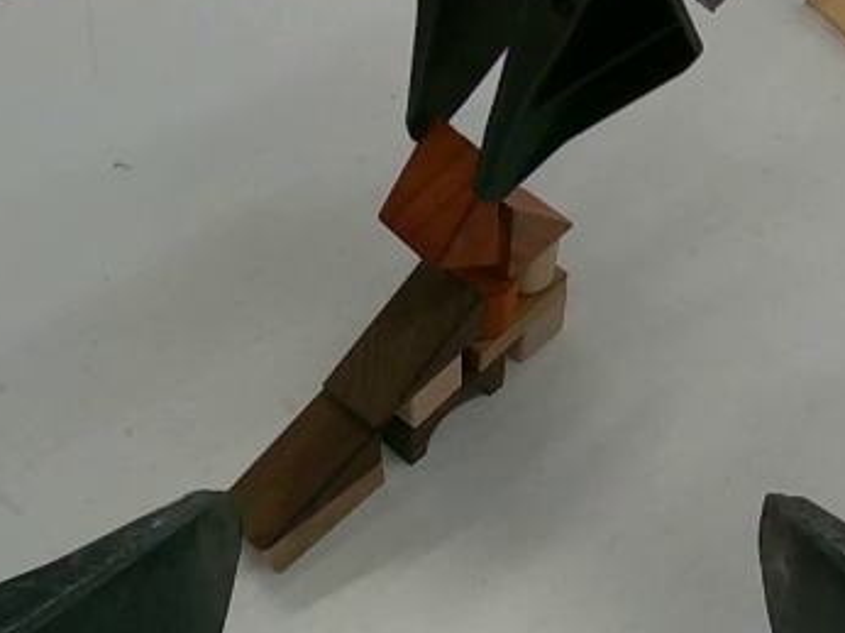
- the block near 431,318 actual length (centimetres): 6.4
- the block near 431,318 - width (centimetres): 3.1
